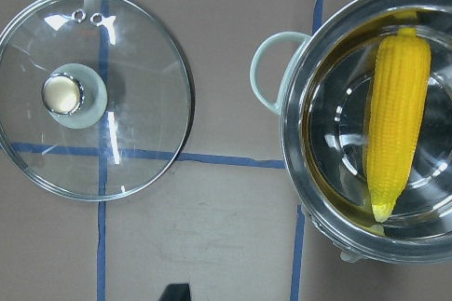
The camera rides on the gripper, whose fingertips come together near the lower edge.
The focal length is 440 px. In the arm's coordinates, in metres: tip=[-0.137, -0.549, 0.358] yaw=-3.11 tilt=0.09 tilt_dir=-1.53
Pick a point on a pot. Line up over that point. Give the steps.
Pot: pixel (295, 143)
Going straight down, the gripper lands at: (309, 203)
Error right in the image ~ -0.011 m
Error up in the image ~ 0.052 m
Image right, in the arm's axes = (cos(yaw), sin(yaw)) = (cos(-3.11), sin(-3.11)) = (-1.000, -0.032)
Image up, in the arm's axes = (-sin(yaw), cos(yaw)) = (0.032, -1.000)
Move = error right * image right + error up * image up = -0.011 * (-1.000, -0.032) + 0.052 * (0.032, -1.000) = (0.013, -0.052) m
Goal = tip + move = (-0.137, -0.549) + (0.013, -0.052) = (-0.124, -0.601) m
Length of the move = sqrt(0.013**2 + (-0.052)**2) = 0.054 m
Lined up before moving (within 0.02 m)? 0.054 >= 0.02, so no
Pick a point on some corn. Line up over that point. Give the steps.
Corn: pixel (398, 115)
Going straight down, the gripper lands at: (309, 203)
Error right in the image ~ 0.084 m
Error up in the image ~ 0.076 m
Image right, in the arm's axes = (cos(yaw), sin(yaw)) = (cos(-3.11), sin(-3.11)) = (-1.000, -0.032)
Image up, in the arm's axes = (-sin(yaw), cos(yaw)) = (0.032, -1.000)
Move = error right * image right + error up * image up = 0.084 * (-1.000, -0.032) + 0.076 * (0.032, -1.000) = (-0.082, -0.079) m
Goal = tip + move = (-0.137, -0.549) + (-0.082, -0.079) = (-0.219, -0.628) m
Length of the move = sqrt((-0.082)**2 + (-0.079)**2) = 0.114 m
Lined up before moving (within 0.02 m)? 0.114 >= 0.02, so no
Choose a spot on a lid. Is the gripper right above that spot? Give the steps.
Lid: pixel (89, 95)
Going straight down, the gripper lands at: (309, 203)
Error right in the image ~ -0.230 m
Error up in the image ~ 0.104 m
Image right, in the arm's axes = (cos(yaw), sin(yaw)) = (cos(-3.11), sin(-3.11)) = (-1.000, -0.032)
Image up, in the arm's axes = (-sin(yaw), cos(yaw)) = (0.032, -1.000)
Move = error right * image right + error up * image up = -0.230 * (-1.000, -0.032) + 0.104 * (0.032, -1.000) = (0.233, -0.097) m
Goal = tip + move = (-0.137, -0.549) + (0.233, -0.097) = (0.096, -0.646) m
Length of the move = sqrt(0.233**2 + (-0.097)**2) = 0.252 m
Lined up (within 0.02 m)? 0.252 >= 0.02, so no
